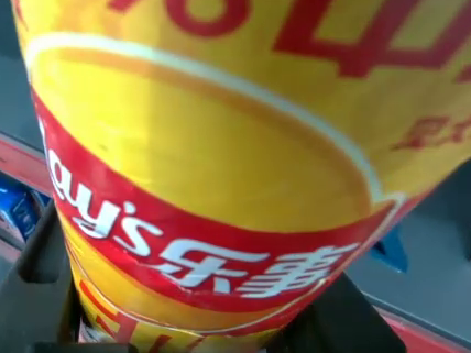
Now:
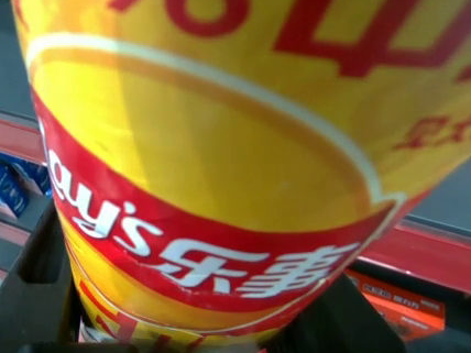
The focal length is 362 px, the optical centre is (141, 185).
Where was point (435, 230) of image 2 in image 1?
[436, 336]
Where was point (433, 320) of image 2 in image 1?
out of view
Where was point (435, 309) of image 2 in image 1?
out of view
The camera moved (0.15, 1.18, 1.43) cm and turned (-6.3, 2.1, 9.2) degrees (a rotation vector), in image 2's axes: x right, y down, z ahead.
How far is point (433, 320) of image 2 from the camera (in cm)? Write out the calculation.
Same point in image 1: out of view, so can't triangulate
Estimated depth ≈ 50.8 cm
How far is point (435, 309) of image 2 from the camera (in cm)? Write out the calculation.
Same point in image 1: out of view, so can't triangulate
Estimated depth ≈ 50.9 cm
